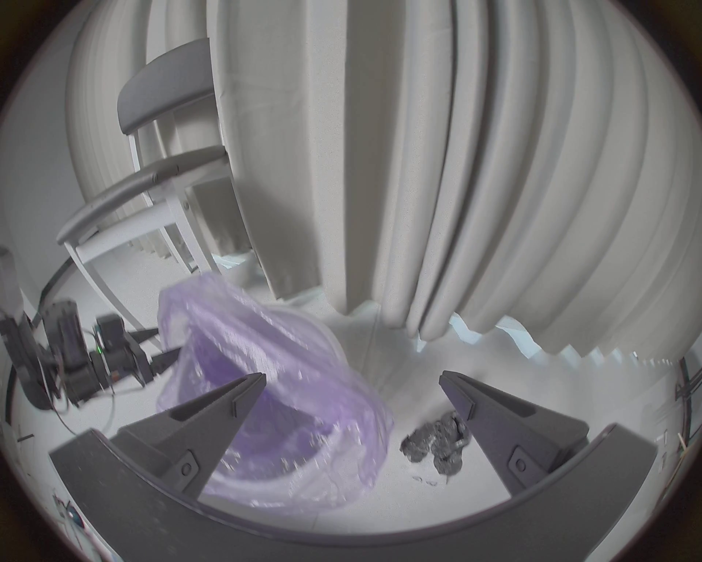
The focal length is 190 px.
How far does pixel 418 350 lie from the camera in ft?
1.542

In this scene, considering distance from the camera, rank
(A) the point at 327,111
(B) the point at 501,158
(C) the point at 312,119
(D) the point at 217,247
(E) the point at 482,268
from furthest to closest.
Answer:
(D) the point at 217,247
(E) the point at 482,268
(C) the point at 312,119
(A) the point at 327,111
(B) the point at 501,158

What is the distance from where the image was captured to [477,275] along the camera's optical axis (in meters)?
0.417

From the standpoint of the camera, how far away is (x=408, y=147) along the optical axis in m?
0.223

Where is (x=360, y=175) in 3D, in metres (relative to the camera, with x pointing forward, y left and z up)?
(0.279, -0.016, 0.173)

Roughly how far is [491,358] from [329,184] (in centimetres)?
59.8

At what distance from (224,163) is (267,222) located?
0.730 ft

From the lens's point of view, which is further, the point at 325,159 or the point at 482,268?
the point at 482,268

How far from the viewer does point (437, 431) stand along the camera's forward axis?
0.782 ft

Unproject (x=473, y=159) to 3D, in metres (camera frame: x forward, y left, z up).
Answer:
(0.189, -0.158, 0.158)

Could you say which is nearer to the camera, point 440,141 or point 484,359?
point 440,141

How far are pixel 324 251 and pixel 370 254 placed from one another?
0.108 metres

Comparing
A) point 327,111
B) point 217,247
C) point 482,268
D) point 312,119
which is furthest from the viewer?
point 217,247

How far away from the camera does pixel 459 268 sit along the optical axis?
0.301 meters

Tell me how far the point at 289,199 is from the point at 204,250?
0.202 metres

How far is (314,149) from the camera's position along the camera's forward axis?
298 millimetres

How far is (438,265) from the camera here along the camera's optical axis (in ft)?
1.003

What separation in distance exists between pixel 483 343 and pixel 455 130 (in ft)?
1.786

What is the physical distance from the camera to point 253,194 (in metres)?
0.342

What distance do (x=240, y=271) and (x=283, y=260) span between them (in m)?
0.285

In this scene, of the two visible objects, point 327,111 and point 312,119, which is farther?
point 312,119

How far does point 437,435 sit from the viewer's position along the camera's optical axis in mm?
234

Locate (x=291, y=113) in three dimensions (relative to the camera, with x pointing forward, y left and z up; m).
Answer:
(0.266, 0.107, 0.308)
